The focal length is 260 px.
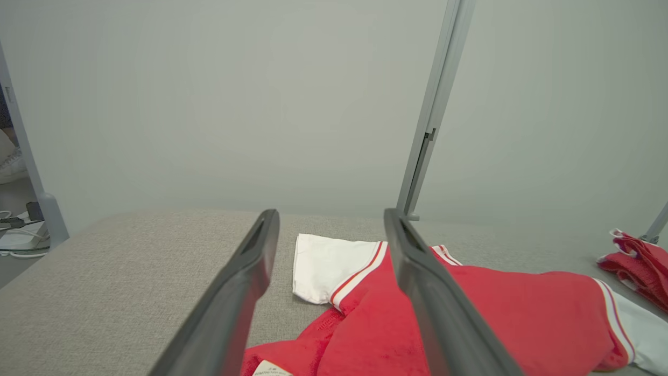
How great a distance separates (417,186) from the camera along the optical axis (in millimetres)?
786

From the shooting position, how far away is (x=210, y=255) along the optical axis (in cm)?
33.1

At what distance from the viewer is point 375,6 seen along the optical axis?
584mm

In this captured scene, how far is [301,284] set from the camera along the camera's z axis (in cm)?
28.8

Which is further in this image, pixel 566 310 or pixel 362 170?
pixel 362 170

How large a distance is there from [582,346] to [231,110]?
704mm

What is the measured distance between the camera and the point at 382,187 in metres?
0.759

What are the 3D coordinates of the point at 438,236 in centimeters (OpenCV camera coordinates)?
(18.0, 8.3, 44.7)

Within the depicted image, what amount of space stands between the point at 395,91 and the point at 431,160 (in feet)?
0.741

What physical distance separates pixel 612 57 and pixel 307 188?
0.899m

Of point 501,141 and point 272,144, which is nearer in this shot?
point 272,144

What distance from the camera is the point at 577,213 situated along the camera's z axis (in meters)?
0.867

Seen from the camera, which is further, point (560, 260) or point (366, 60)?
point (366, 60)

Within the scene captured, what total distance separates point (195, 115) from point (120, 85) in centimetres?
16.4

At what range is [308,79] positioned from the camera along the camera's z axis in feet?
2.059

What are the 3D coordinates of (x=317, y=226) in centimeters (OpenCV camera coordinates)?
(-2.7, 6.4, 43.8)

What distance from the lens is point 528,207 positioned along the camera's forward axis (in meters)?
0.843

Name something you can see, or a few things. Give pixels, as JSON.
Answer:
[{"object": "small white label", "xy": [268, 372]}]
